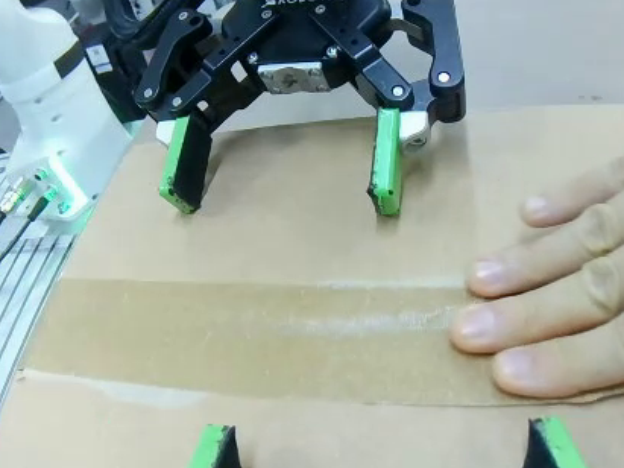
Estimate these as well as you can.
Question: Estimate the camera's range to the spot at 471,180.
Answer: The camera is separated from the spot at 471,180 by 22.9 cm.

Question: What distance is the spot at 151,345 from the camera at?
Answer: The spot at 151,345 is at a depth of 18.3 cm.

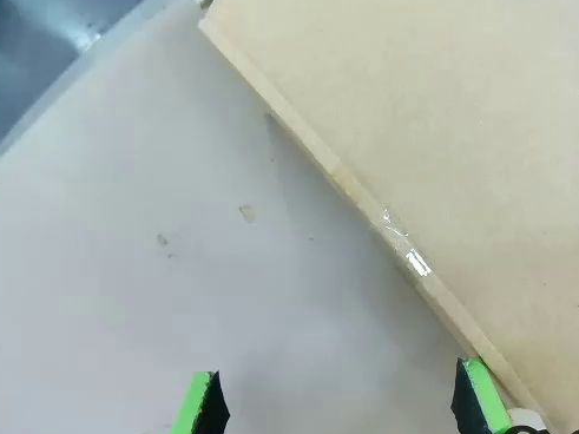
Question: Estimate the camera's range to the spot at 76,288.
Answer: The camera is separated from the spot at 76,288 by 28.3 cm.

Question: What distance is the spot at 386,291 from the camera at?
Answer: The spot at 386,291 is at a depth of 23.5 cm.

